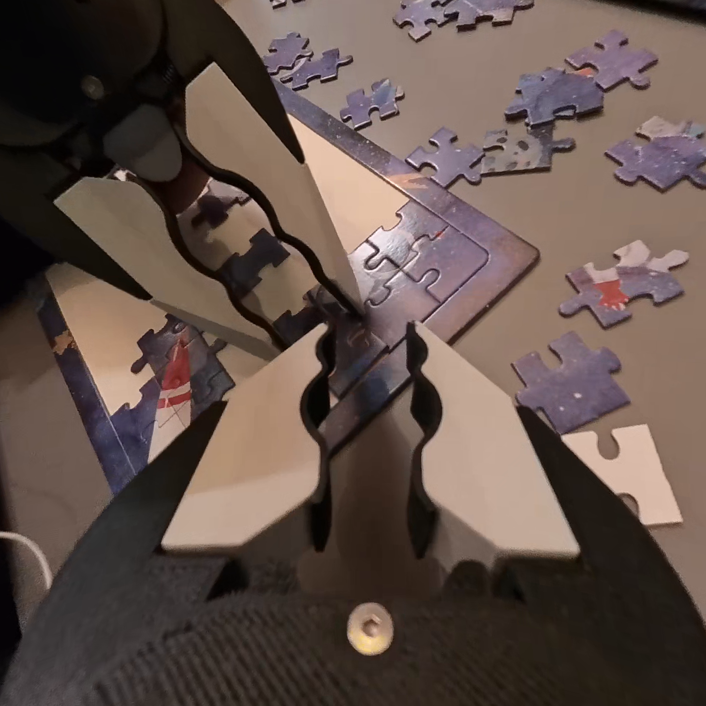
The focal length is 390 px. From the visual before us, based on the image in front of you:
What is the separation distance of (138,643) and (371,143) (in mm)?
236

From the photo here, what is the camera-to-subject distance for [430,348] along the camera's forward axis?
0.114 meters

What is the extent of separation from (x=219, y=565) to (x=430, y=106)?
0.245 metres

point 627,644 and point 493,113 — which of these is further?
point 493,113

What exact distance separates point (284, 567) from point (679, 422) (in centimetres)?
14.5

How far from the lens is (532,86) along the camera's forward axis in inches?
7.87

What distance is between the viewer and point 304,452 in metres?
0.080

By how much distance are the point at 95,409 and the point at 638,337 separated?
0.263 meters

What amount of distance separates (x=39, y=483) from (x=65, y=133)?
178 millimetres

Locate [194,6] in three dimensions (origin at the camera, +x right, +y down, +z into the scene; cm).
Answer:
(-5.0, -11.0, 12.9)

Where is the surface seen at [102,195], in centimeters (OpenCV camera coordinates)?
(-8.3, -5.2, 13.6)

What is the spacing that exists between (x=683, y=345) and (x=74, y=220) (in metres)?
0.220

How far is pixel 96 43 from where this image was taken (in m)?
0.123

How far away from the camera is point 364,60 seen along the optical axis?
10.03 inches

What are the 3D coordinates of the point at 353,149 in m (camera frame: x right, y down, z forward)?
(0.002, -0.117, 0.226)

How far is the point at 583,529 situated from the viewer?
0.208 feet

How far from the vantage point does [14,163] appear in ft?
0.422

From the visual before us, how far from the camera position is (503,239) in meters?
0.177

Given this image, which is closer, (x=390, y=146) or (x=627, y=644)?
(x=627, y=644)

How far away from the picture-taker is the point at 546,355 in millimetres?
155
